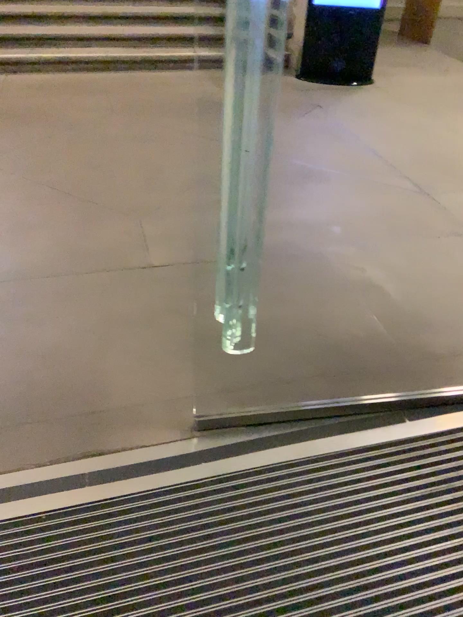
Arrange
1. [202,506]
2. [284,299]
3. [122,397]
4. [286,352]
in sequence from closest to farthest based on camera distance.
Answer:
[202,506], [122,397], [286,352], [284,299]

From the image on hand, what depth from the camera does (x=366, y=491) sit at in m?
1.54

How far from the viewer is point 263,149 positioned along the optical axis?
1213mm

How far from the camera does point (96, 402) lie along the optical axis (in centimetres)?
176

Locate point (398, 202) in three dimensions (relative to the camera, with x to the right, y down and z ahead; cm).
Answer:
(103, -61, 313)

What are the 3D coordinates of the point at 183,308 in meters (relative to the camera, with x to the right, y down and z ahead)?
(-0.20, 0.03, 2.21)

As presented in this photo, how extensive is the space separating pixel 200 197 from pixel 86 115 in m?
1.70

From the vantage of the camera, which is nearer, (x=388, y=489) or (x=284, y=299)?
(x=388, y=489)

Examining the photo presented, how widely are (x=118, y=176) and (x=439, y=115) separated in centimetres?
303

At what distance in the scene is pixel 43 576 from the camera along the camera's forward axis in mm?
1300

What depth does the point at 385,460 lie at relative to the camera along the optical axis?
1.63 metres

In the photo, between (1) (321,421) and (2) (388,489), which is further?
(1) (321,421)

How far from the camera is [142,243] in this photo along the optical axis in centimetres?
261

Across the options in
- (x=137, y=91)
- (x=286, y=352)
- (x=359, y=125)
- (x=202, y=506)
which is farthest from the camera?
(x=137, y=91)

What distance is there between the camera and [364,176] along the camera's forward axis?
11.3 ft

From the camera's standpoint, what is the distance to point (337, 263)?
8.40 feet

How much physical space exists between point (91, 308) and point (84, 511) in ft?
3.09

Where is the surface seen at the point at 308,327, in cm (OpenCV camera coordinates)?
(33, 11, 214)

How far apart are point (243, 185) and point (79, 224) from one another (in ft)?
5.59

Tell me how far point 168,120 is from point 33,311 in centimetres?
246

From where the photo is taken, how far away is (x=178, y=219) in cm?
282

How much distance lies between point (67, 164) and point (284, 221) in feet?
5.00

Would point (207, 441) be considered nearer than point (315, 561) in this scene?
No
